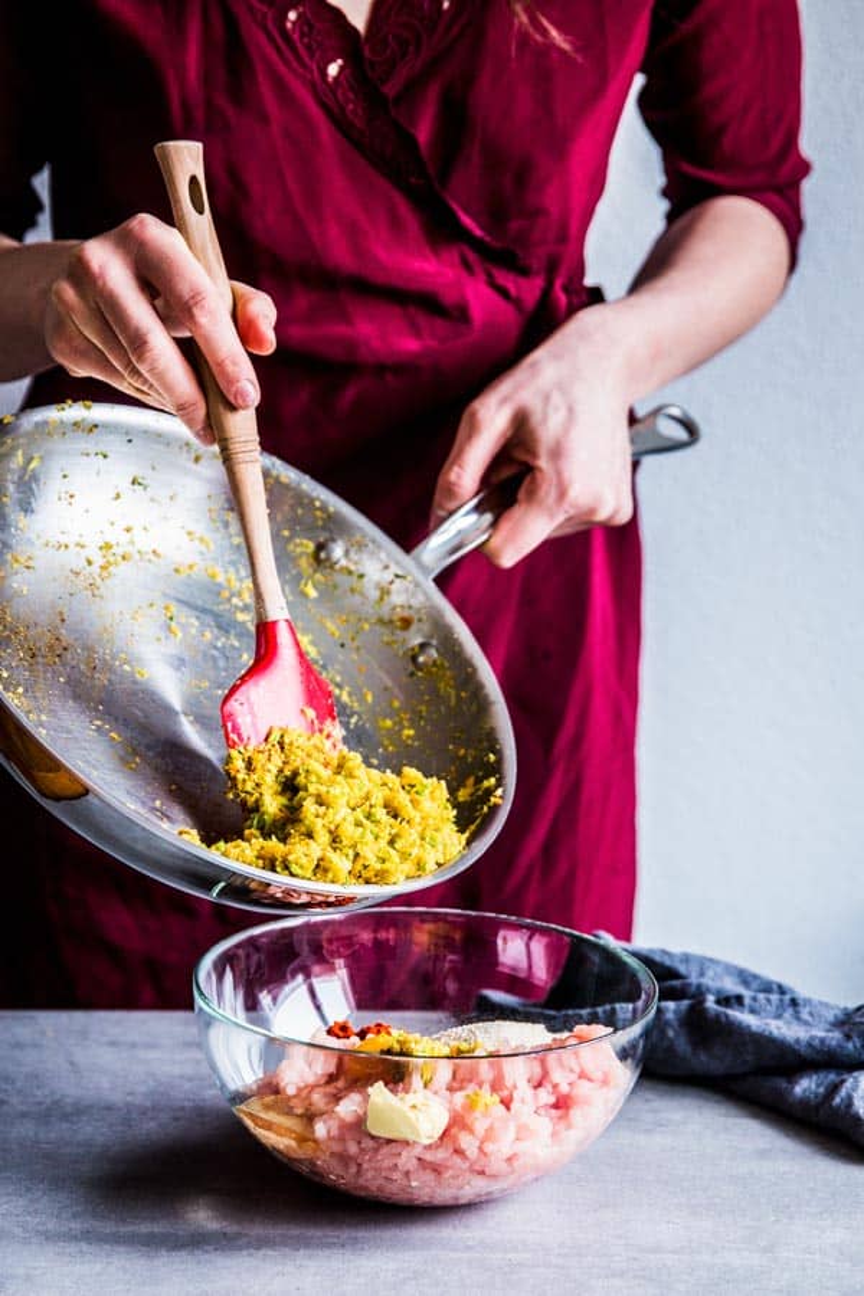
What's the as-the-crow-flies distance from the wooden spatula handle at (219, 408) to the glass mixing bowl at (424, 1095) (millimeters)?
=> 353
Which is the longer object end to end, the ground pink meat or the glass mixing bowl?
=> glass mixing bowl
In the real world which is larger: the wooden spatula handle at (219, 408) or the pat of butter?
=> wooden spatula handle
